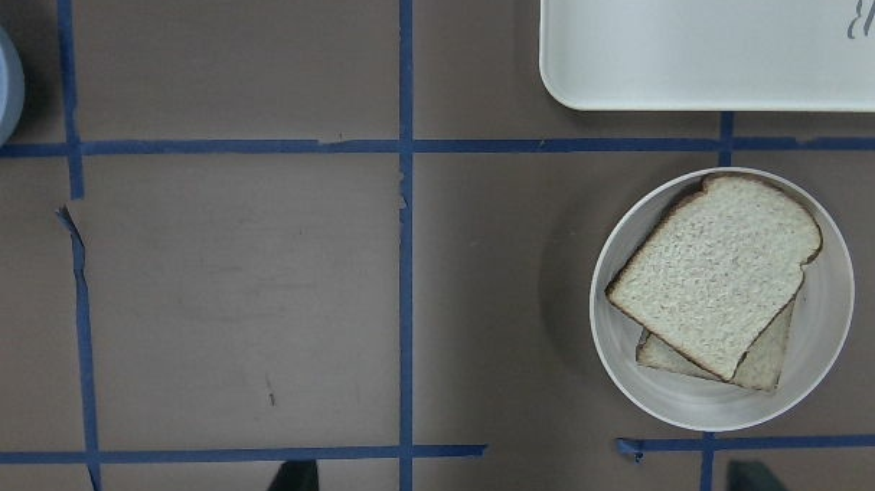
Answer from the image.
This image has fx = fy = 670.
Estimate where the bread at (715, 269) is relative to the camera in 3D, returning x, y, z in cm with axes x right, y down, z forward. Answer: (17.7, 2.6, 47.7)
